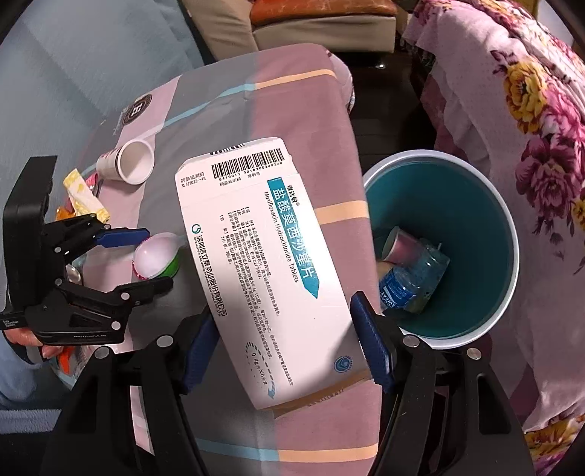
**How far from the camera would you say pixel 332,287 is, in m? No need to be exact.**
approximately 0.11 metres

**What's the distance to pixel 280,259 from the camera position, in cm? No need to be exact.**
approximately 11 centimetres

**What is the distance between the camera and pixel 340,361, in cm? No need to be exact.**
approximately 10 centimetres

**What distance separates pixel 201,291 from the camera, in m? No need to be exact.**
approximately 0.19 metres

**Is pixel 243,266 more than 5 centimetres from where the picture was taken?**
yep

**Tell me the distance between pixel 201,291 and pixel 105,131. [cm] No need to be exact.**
approximately 49 centimetres

